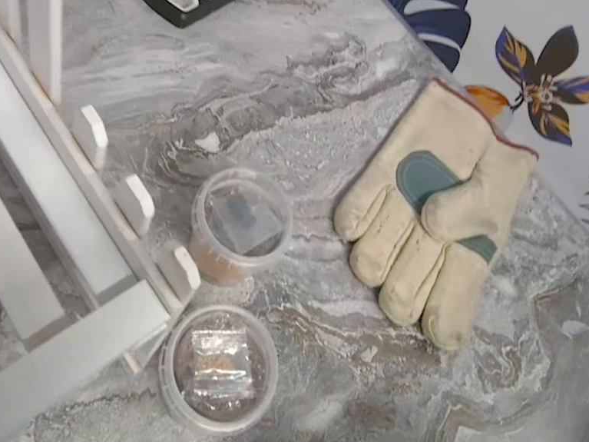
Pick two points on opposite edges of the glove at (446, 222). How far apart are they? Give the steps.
Physical size ≈ 13.4 cm
Endpoints: (367, 164), (494, 258)
Apparent size = √((494 - 367)² + (258 - 164)²) = 158 px
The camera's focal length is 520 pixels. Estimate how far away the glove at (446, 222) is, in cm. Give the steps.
Depth = focal length × physical size / apparent size = 520 × 13.4 / 158 = 44.1 cm
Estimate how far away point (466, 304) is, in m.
0.423
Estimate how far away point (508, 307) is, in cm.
45.2
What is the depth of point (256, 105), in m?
0.472
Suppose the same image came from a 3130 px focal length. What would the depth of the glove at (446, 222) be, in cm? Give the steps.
Depth = focal length × physical size / apparent size = 3130 × 13.4 / 158 = 265.5 cm
